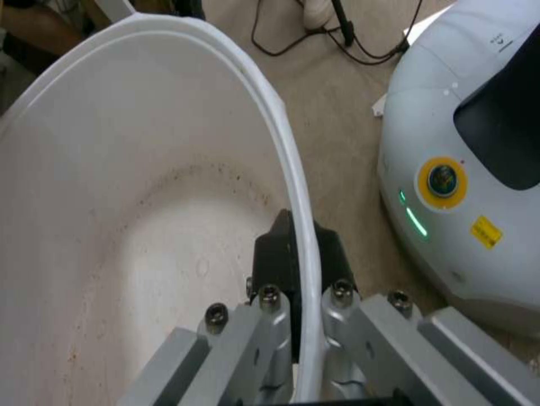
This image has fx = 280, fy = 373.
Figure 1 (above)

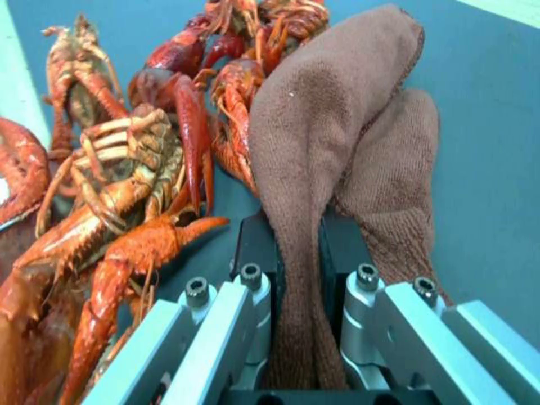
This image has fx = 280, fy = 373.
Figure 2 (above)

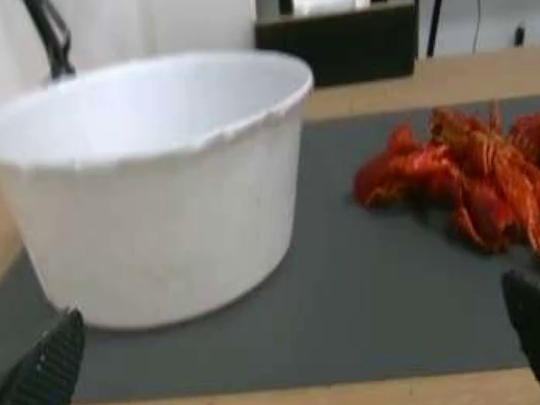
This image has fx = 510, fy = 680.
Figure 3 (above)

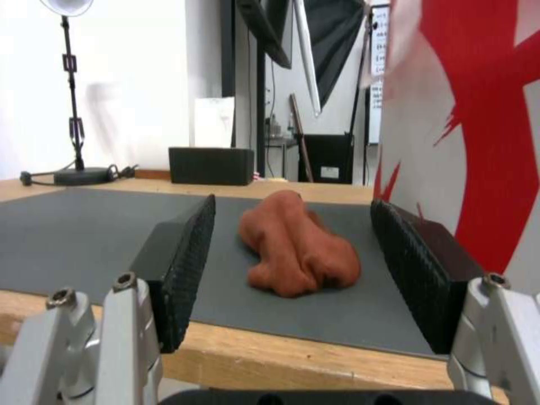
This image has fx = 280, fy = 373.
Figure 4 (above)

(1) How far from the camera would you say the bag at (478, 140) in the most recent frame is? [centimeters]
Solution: It's 21.4 cm away.
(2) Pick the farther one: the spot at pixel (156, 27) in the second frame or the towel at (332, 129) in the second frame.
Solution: The more distant is the spot at pixel (156, 27) in the second frame.
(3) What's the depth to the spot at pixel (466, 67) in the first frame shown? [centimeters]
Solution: About 57.8 cm from the camera.
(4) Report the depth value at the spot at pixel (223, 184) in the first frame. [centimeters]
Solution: Roughly 22.5 cm from the viewpoint.
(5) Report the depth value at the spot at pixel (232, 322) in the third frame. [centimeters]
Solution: Somewhere near 32.2 cm.
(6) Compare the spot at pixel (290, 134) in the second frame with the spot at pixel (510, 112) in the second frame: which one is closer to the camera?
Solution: It looks like the spot at pixel (290, 134) in the second frame is nearer.
